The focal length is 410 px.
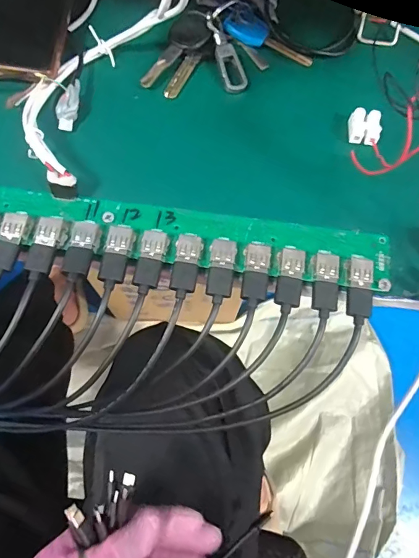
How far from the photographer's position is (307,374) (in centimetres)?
89.4

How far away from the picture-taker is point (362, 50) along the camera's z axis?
300 mm

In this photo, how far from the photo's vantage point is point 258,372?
0.905m

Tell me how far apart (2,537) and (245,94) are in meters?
0.448

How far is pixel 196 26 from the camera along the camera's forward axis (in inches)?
11.10

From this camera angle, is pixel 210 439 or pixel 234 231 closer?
pixel 234 231

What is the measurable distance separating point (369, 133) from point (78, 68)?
0.200 metres

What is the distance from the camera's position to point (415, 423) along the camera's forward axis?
0.910 meters

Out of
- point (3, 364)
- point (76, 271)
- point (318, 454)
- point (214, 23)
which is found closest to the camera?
point (76, 271)

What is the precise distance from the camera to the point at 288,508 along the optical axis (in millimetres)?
839

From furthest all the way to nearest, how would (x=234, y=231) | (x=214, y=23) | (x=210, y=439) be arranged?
(x=210, y=439) → (x=214, y=23) → (x=234, y=231)

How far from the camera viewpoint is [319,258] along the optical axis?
239 millimetres

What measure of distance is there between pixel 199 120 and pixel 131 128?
0.154ft

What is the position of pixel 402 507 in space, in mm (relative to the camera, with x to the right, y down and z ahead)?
(401, 475, 874)

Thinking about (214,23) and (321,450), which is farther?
(321,450)

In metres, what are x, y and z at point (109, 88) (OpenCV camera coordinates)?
(-0.068, -0.129, 0.279)

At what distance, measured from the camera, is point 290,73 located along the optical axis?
0.965 ft

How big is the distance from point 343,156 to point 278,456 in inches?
29.38

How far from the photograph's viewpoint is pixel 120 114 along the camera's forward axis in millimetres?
274

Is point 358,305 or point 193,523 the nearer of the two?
point 358,305

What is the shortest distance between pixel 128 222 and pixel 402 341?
93.3 cm

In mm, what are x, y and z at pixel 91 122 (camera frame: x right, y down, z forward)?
(-77, -103, 270)

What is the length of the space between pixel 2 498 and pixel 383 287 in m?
0.399
